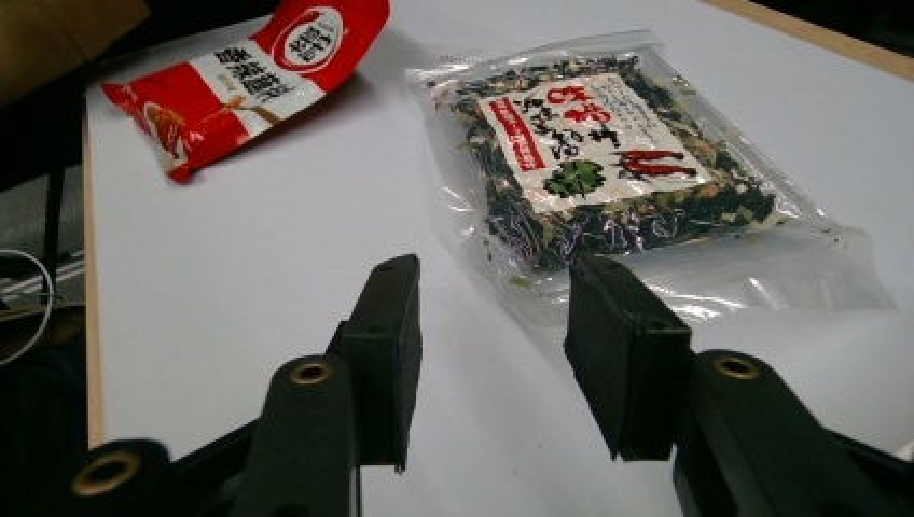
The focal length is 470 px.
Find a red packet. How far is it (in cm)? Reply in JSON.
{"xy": [210, 102], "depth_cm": 33.2}
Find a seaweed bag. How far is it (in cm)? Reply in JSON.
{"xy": [596, 162], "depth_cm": 25.7}
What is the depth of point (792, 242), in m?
0.21
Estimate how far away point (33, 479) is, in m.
0.23
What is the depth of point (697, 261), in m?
0.21
